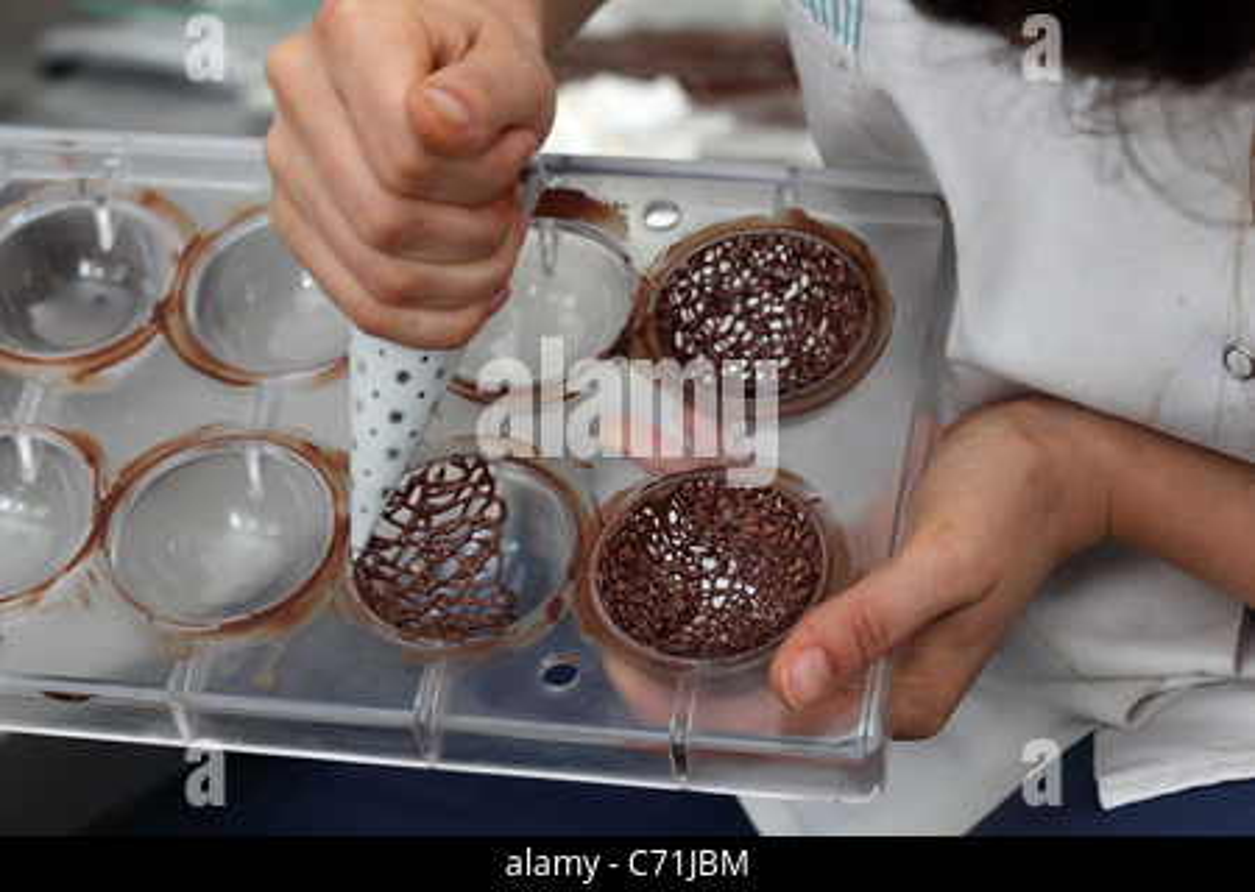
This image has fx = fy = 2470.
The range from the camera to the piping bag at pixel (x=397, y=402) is 703 mm.
